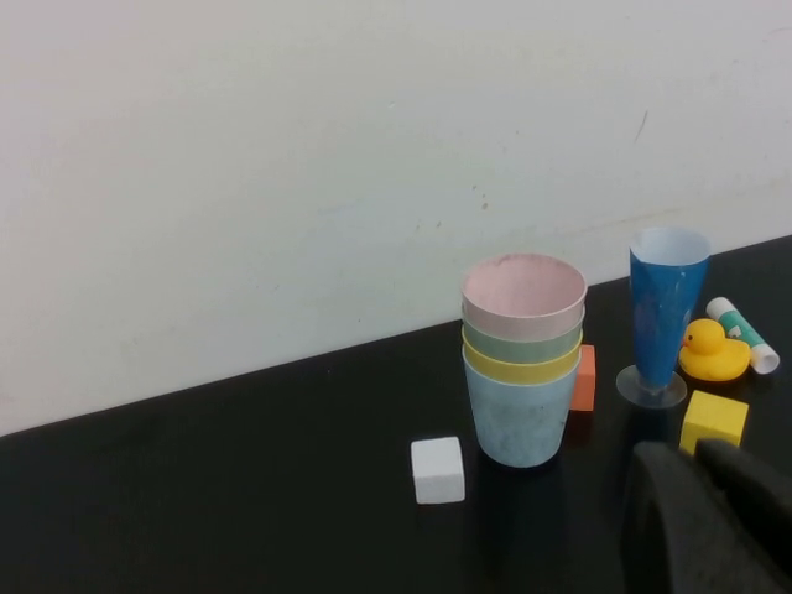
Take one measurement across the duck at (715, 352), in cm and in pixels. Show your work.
Real span ~ 4.5 cm
Edge pixels: (708, 380), (722, 327)
Span in the image = sqrt((722 - 708)**2 + (380 - 327)**2) = 55 px
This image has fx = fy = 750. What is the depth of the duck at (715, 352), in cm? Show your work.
Depth = focal length * real span / span in the image = 750 * 4.5 / 55 = 61.4 cm
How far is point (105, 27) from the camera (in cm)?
49.4
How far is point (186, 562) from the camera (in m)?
0.501
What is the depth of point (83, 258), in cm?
57.3
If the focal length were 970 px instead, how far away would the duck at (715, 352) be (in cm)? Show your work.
Depth = focal length * real span / span in the image = 970 * 4.5 / 55 = 79.4 cm
